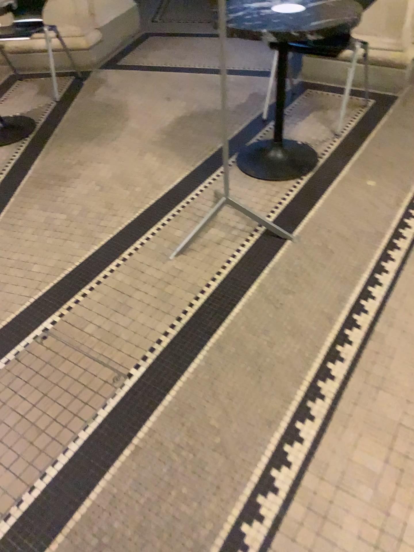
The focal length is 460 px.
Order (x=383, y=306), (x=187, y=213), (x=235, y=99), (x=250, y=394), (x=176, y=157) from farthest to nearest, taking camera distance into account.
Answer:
(x=235, y=99), (x=176, y=157), (x=187, y=213), (x=383, y=306), (x=250, y=394)

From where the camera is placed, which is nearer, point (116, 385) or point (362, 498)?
point (362, 498)

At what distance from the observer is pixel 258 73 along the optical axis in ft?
11.4

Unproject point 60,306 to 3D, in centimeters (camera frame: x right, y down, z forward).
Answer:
(-56, 14, 175)

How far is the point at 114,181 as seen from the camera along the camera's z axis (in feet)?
7.87

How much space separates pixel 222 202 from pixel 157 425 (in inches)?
44.9

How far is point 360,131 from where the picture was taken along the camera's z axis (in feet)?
8.77

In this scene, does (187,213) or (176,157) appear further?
(176,157)

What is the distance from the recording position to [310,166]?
7.83 feet

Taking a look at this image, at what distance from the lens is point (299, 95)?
10.1 ft

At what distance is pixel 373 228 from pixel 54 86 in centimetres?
277

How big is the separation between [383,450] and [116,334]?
929 mm

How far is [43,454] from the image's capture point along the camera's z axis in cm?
130

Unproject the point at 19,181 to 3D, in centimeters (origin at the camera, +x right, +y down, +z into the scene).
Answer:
(-101, -48, 247)

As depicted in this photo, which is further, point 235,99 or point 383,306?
point 235,99

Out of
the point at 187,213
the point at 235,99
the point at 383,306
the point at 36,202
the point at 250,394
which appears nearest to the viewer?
the point at 250,394

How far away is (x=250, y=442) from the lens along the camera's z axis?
129 centimetres

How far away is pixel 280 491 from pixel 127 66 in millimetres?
3529

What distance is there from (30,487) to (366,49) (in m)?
2.94

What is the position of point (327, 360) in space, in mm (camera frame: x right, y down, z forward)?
(398, 294, 1490)

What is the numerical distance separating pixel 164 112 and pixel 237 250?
154 centimetres

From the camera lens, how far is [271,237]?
1.97 metres

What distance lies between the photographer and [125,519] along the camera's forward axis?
3.80 feet
